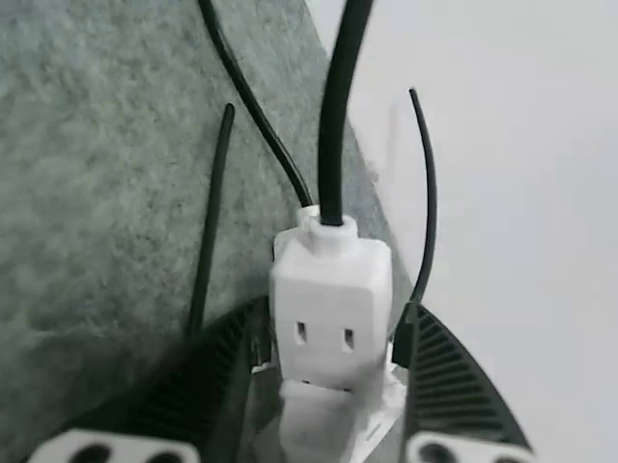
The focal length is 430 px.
- how far is it the boxy white socket at pixel x=333, y=275 to the spot at x=151, y=438
Report lengths in centimetres.
- approx. 5.2 centimeters
- How far into the scene is the spot at x=230, y=280, counting from the camera (centimetres)?
- approx. 14.5 centimeters
- How far off is the spot at x=291, y=364 from whoever took this picture (centimetres)?
- approx. 11.8 centimeters
- I'd like the distance from the camera to the boxy white socket at pixel x=333, y=275. Report lengths in centimetres.
- approx. 10.7 centimeters
- depth of the spot at x=74, y=94
Report lengths in centimetres.
- approx. 11.2 centimeters
- Say the depth of the spot at x=112, y=34. Report lengths in centimetres.
- approx. 12.5 centimeters
